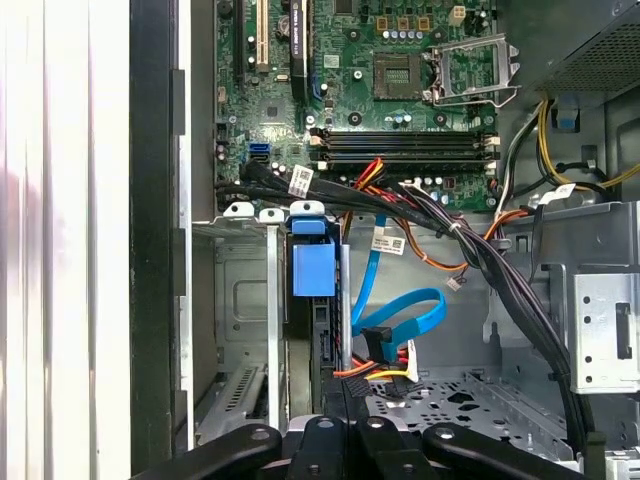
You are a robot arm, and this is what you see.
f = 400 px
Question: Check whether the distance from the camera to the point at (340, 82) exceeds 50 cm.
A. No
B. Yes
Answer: A. No

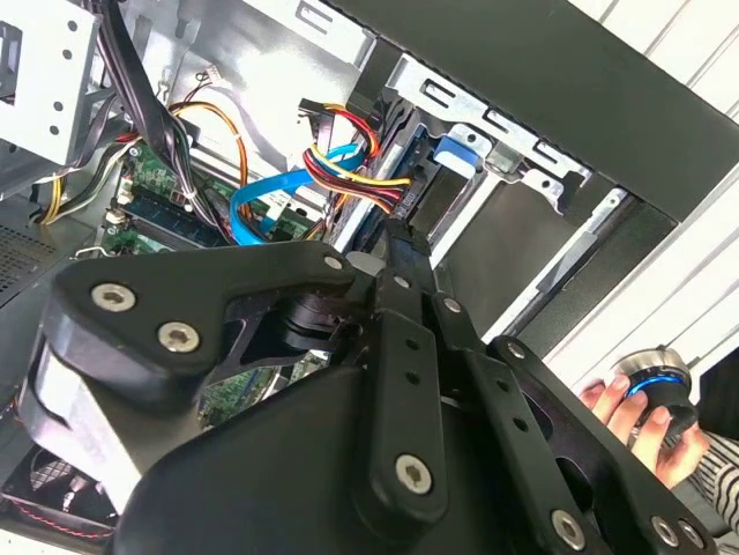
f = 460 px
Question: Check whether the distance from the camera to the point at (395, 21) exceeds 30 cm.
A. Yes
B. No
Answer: B. No

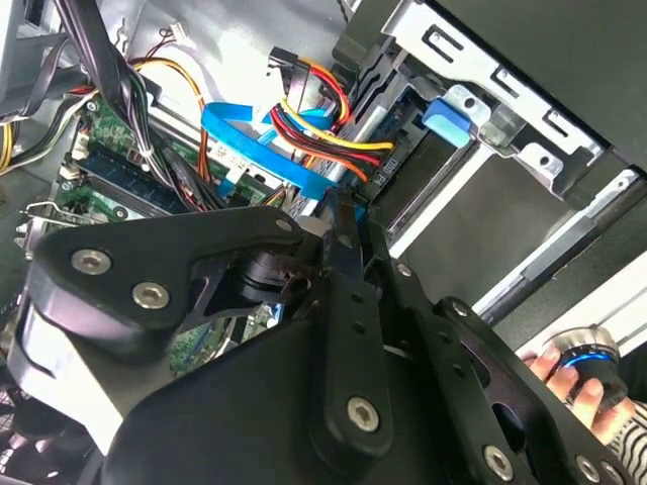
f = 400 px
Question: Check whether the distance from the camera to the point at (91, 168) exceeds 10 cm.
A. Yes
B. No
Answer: A. Yes

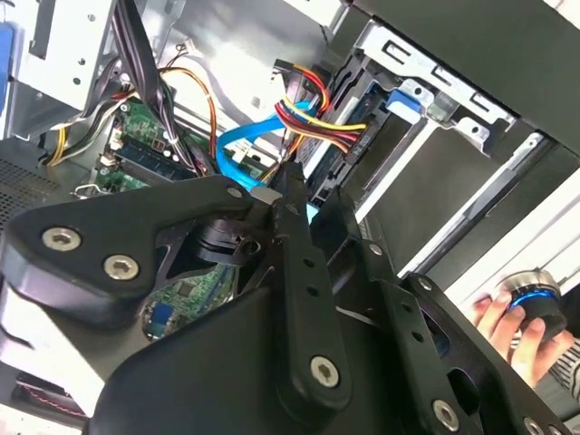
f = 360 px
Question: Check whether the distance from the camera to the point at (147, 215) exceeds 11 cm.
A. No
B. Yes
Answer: A. No

